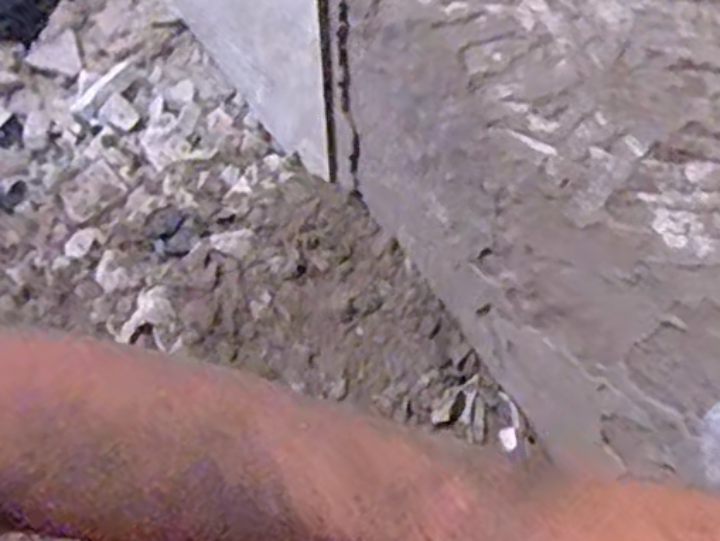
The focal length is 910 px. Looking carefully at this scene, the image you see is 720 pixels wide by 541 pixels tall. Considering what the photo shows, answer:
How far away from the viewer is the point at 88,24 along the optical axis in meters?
1.192

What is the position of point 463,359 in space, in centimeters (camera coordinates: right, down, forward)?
(9.3, 7.8, 81.5)

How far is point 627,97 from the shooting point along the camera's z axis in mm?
468

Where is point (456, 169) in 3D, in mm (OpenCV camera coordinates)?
(74, -78, 690)

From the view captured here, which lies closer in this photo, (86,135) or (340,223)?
(340,223)

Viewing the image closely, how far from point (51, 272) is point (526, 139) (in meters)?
0.592

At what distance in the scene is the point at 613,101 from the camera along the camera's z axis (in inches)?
18.95

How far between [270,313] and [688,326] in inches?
16.79

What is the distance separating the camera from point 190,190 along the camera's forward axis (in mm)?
1001

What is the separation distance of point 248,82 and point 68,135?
0.731ft

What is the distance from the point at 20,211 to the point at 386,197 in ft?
1.455

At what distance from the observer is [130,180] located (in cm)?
104.8

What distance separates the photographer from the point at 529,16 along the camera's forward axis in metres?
0.511

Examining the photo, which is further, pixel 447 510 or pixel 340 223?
pixel 340 223

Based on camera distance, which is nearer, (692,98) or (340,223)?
(692,98)

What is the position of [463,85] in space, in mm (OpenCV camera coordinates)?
(73, -130, 627)

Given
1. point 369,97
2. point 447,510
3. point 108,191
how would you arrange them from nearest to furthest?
point 447,510, point 369,97, point 108,191

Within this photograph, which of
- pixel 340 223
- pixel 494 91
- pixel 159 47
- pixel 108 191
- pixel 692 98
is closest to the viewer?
pixel 692 98

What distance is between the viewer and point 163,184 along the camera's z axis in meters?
1.020

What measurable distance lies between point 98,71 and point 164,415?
86.4cm

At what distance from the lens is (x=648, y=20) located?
420 millimetres

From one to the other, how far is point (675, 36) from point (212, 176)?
675 mm

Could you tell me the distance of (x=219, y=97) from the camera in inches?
43.72
